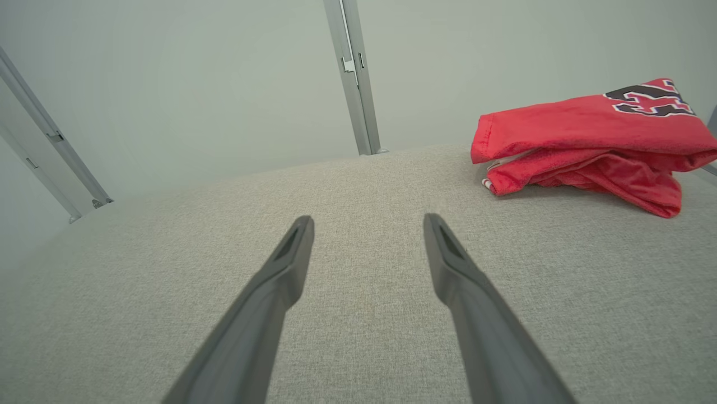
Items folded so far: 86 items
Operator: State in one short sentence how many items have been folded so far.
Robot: So far, 86 items have been folded.
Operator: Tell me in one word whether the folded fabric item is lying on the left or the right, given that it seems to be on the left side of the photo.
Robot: Right
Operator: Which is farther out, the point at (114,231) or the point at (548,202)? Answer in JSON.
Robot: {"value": "point at (114,231)"}
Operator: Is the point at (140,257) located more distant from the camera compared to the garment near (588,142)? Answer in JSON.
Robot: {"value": true}
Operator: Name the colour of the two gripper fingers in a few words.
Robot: Dark grey
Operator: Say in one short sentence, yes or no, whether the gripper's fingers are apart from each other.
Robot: Yes, there is a gap between the two fingers.
